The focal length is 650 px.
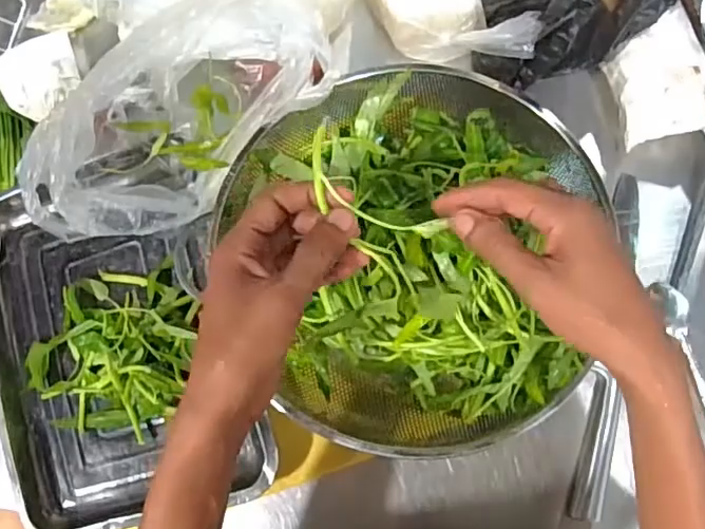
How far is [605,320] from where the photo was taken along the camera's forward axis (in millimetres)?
306

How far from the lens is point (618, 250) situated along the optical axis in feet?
1.069

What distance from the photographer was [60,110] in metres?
0.465

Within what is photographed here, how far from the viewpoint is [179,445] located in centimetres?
32.4

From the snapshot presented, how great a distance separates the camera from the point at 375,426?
0.528m

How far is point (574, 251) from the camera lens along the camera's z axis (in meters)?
0.317

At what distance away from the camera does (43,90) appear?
0.587 meters

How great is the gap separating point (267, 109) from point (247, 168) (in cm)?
4.9

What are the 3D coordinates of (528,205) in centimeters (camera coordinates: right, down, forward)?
(9.3, -3.3, 33.9)

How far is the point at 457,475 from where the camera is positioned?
538 mm

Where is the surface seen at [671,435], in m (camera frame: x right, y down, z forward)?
(0.167, 0.083, 0.301)

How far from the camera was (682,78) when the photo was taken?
0.534 meters

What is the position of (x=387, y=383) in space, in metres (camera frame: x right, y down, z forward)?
(0.029, 0.100, 0.538)
